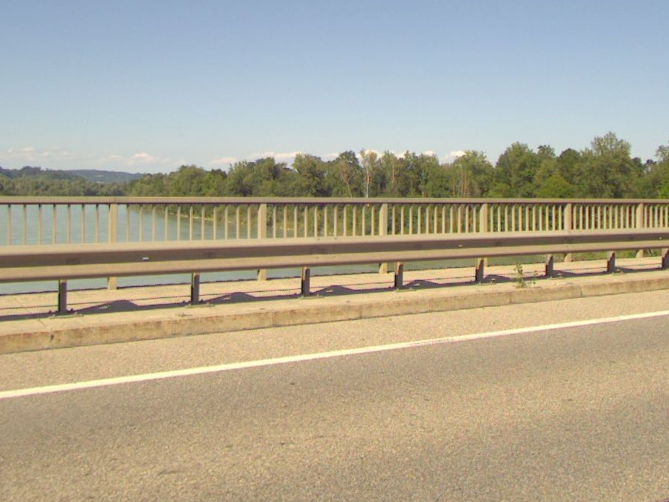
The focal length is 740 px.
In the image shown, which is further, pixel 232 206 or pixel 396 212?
pixel 396 212

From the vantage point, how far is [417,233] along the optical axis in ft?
28.4

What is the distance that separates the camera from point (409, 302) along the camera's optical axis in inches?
328

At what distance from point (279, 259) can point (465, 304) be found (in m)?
2.25

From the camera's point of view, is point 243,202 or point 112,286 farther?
point 243,202

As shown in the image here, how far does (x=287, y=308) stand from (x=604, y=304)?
3888 mm

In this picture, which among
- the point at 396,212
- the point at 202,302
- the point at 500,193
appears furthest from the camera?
the point at 500,193

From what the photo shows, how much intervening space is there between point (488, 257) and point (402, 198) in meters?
2.11

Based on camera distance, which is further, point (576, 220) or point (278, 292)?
point (576, 220)

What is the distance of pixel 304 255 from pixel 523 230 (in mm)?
3376

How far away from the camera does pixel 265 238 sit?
294 inches

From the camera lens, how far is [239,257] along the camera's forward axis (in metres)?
7.39

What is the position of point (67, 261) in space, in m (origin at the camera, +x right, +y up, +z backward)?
(-2.35, -0.09, -6.40)

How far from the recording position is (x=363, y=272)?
9.77m

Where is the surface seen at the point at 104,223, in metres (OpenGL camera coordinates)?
(-2.52, 0.28, -7.98)

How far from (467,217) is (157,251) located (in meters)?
5.67

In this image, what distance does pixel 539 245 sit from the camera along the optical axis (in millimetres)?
9938

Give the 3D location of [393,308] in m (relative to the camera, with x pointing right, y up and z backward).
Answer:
(0.62, -0.58, -8.16)

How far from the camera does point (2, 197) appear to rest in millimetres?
7357

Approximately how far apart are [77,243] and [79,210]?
5.28 ft

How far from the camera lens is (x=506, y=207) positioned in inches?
457

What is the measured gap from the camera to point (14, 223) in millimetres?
7508

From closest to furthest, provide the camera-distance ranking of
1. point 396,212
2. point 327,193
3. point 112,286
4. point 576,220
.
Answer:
point 112,286
point 327,193
point 396,212
point 576,220
